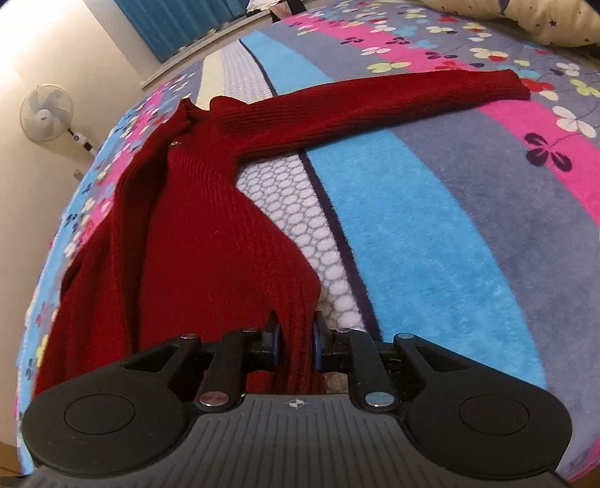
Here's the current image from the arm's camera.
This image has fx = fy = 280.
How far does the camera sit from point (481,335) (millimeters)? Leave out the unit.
150

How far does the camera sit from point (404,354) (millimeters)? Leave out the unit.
78

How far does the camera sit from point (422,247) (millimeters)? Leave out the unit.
199

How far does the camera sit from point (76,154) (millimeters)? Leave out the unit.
1575

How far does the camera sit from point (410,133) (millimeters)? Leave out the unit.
274

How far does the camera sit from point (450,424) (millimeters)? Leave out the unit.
44

